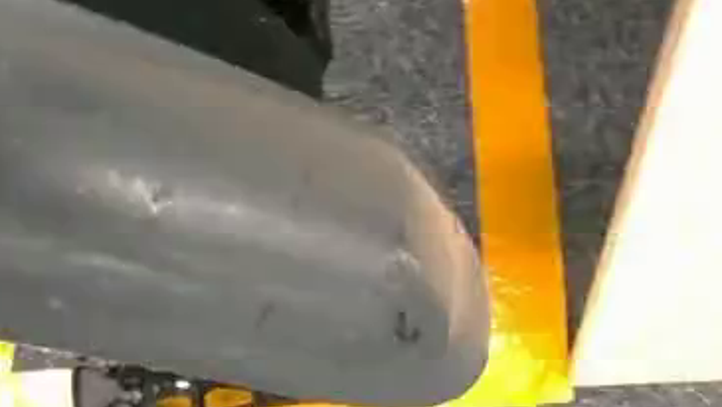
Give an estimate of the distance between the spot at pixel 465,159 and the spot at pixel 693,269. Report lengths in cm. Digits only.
27.6
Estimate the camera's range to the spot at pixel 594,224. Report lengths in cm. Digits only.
67.9
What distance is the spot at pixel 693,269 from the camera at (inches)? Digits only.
18.1
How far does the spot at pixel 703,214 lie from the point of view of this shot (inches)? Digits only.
16.0
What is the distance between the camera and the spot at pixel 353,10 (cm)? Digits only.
79.1
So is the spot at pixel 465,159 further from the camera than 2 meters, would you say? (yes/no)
no
